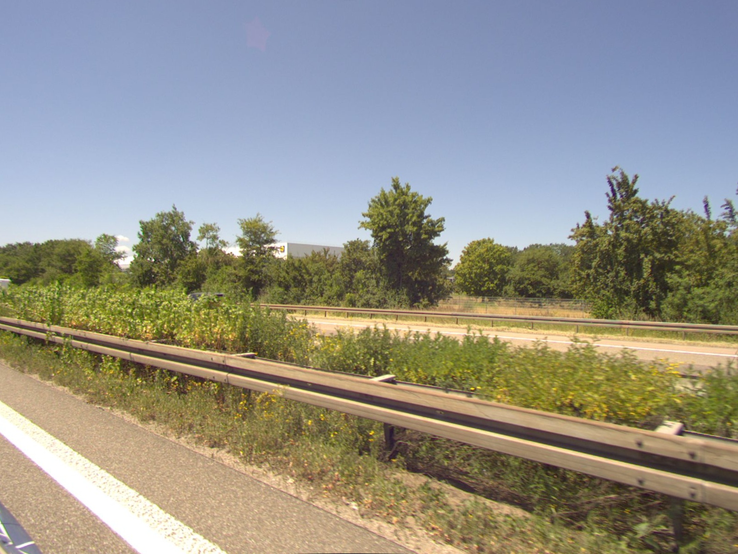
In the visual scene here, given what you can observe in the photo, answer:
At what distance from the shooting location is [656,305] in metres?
21.7

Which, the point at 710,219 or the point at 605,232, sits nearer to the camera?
the point at 710,219

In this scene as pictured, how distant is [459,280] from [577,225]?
130 ft

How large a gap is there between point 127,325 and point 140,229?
57438mm

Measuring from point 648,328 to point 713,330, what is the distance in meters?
2.07

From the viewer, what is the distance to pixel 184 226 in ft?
175

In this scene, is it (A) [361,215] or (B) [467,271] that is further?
(B) [467,271]

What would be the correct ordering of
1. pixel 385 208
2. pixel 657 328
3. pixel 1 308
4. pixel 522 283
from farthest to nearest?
pixel 522 283 > pixel 385 208 > pixel 657 328 > pixel 1 308

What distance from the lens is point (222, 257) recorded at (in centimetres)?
5081

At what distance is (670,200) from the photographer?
875 inches

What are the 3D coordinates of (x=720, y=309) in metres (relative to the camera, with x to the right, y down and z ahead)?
(14.89, 1.33, 20.07)

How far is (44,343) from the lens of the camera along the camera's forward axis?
10187 mm

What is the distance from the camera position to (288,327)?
6122 millimetres

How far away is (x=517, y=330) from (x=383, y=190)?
530 inches

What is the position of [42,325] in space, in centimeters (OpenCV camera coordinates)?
(-683, 98, 939)

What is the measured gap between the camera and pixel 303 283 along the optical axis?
37.0 meters

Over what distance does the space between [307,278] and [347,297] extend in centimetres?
359

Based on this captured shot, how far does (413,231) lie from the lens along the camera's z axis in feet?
95.1

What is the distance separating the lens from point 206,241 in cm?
4893

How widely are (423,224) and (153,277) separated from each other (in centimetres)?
4172

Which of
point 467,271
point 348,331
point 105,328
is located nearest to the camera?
point 348,331

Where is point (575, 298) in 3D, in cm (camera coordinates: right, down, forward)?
(2462, 247, 5594)

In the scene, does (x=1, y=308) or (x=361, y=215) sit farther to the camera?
(x=361, y=215)
